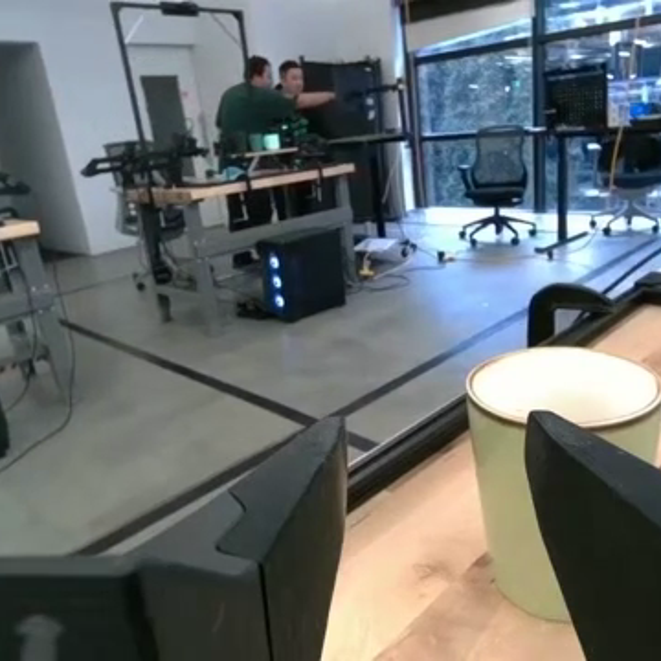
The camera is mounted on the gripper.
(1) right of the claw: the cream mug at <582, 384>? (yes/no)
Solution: Yes
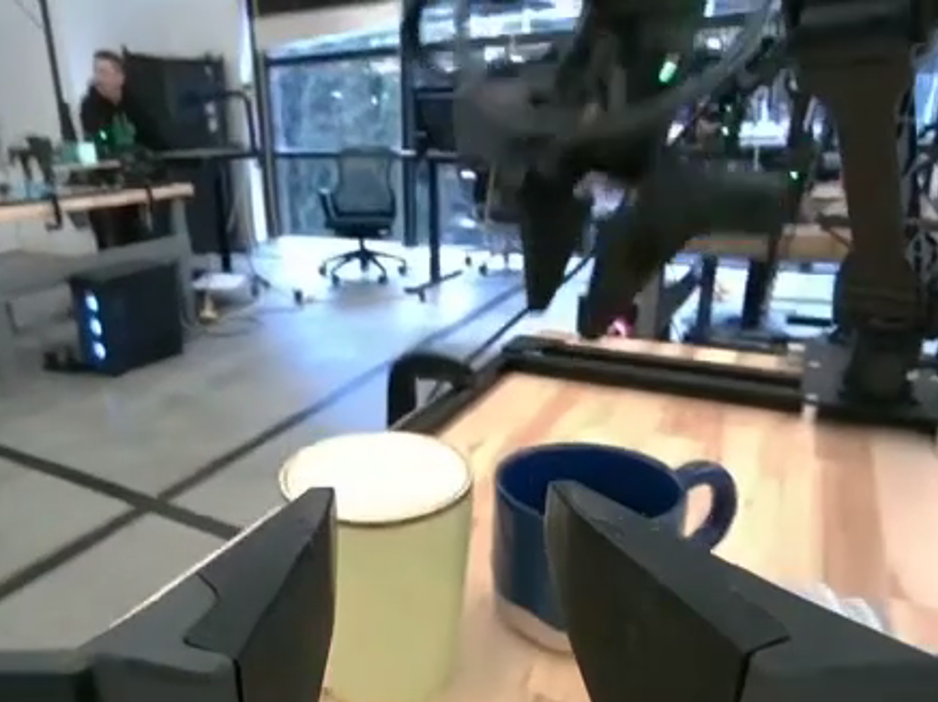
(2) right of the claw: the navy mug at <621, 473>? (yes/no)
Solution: Yes
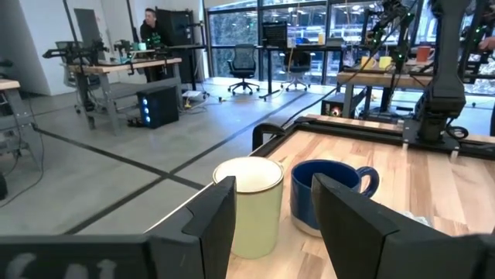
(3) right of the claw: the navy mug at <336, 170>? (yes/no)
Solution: Yes
